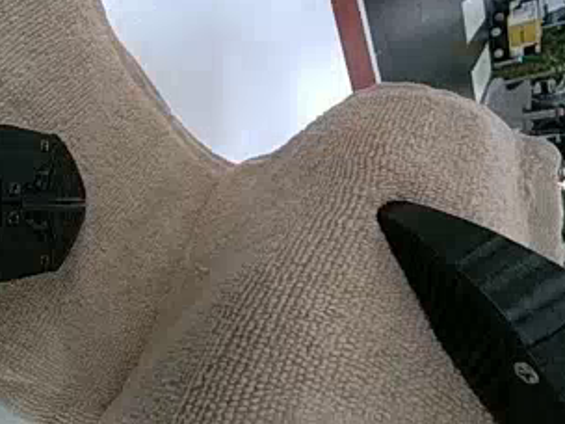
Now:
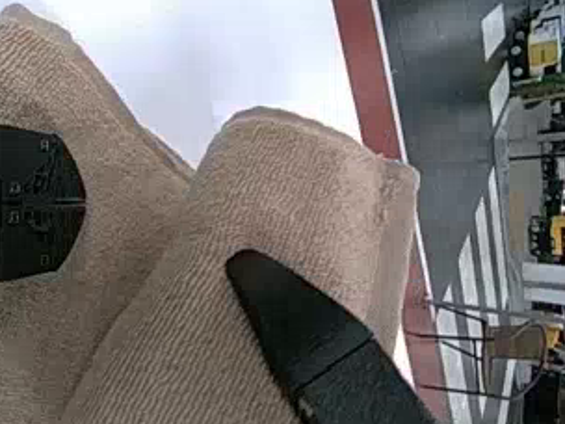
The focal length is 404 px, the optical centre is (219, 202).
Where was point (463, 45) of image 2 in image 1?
[444, 28]
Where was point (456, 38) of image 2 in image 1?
[437, 20]
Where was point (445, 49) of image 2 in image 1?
[427, 31]
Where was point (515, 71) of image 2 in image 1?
[496, 52]
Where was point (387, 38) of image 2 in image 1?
[370, 20]
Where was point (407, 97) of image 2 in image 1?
[392, 80]
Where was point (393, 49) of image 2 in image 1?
[376, 31]
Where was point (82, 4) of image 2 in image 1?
out of view
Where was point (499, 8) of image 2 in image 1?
out of view
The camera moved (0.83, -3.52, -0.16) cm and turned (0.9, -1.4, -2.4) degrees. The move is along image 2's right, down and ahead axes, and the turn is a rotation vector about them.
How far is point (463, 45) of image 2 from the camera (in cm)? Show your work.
Same point in image 1: (444, 28)
Lens distortion: small
Without the rotation = (444, 28) rotated by (-0.9, 1.4, 2.4) degrees = (463, 43)
Disparity in y = 43 - 45 = -2 px, too small to triangulate
Depth ~ 446.3 cm
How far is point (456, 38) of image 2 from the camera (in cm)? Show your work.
Same point in image 1: (437, 20)
Lens distortion: small
Without the rotation = (437, 20) rotated by (-0.9, 1.4, 2.4) degrees = (456, 35)
Disparity in y = 35 - 38 = -3 px, too small to triangulate
Depth ~ 424.1 cm
